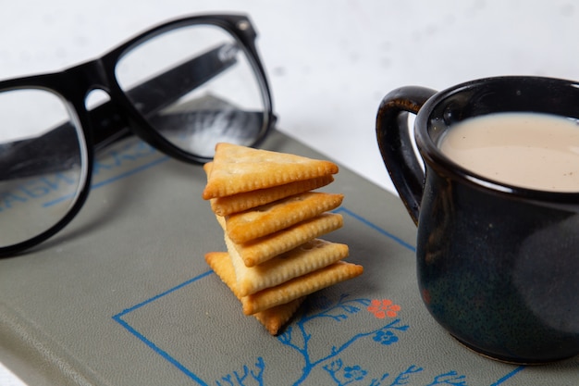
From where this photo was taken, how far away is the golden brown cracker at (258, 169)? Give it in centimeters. Maybe 36.5 cm.
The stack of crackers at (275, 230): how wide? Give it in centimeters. 4.9 cm, roughly.
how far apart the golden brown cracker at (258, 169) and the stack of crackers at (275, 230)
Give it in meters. Best guess: 0.019 m.
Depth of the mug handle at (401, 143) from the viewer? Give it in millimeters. That's 374 mm.
